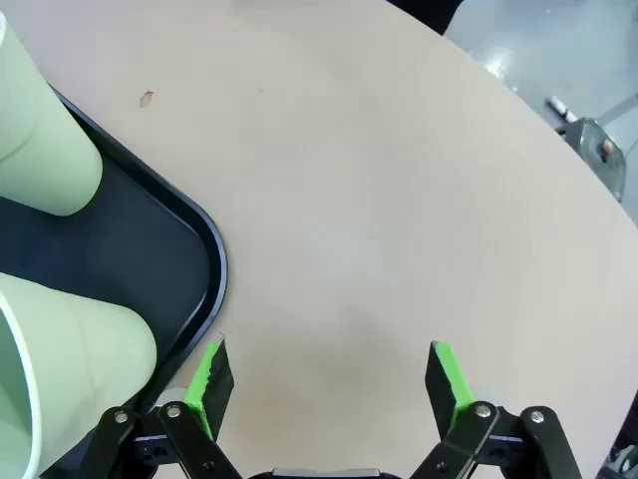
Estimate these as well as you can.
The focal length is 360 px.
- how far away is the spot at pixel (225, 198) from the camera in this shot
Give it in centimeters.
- 25.3 cm
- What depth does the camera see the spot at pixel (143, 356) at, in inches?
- 7.8 in
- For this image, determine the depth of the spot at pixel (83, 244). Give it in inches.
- 9.0 in
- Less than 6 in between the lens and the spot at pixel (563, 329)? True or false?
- false
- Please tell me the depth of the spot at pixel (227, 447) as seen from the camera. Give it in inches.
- 8.9 in
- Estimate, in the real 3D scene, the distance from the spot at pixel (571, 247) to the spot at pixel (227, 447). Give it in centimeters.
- 34.8 cm
